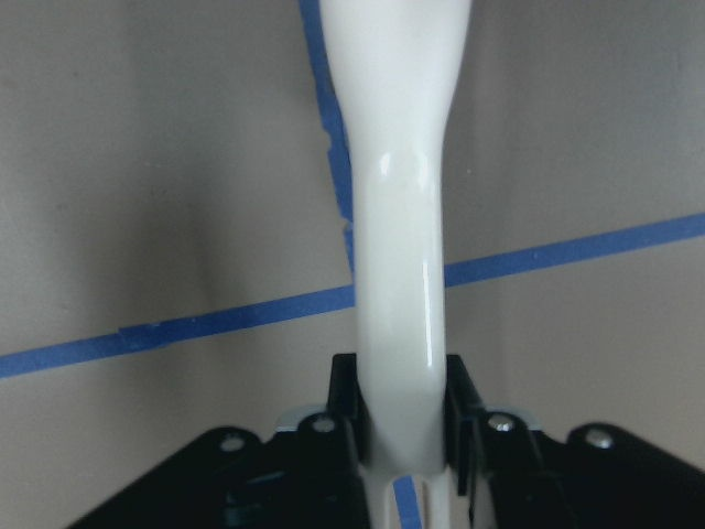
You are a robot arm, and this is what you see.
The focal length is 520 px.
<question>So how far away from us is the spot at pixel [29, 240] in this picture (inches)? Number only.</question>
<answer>7.7</answer>
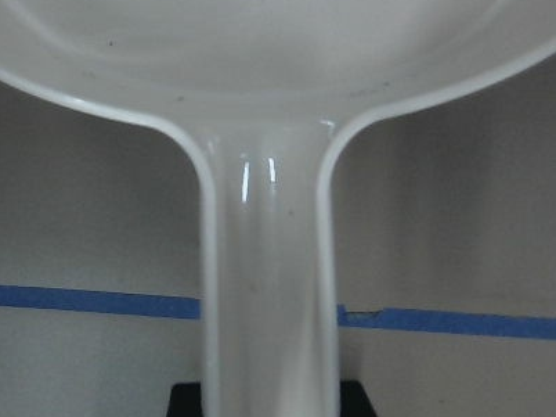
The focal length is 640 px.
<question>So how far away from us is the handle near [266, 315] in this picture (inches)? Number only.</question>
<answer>5.7</answer>
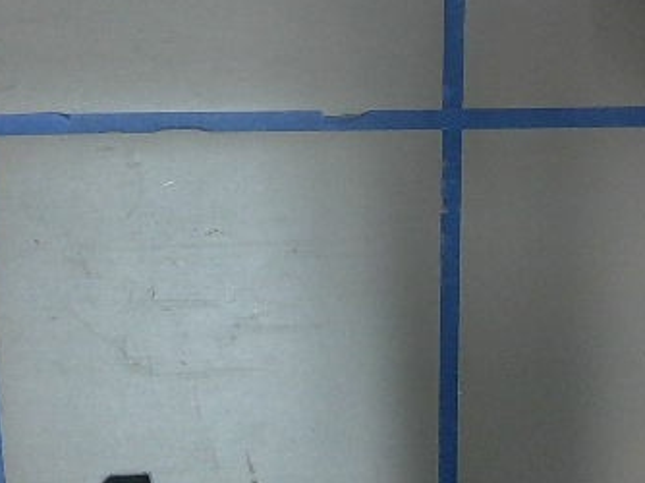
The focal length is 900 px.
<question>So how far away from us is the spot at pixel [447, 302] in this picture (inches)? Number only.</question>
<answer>18.0</answer>
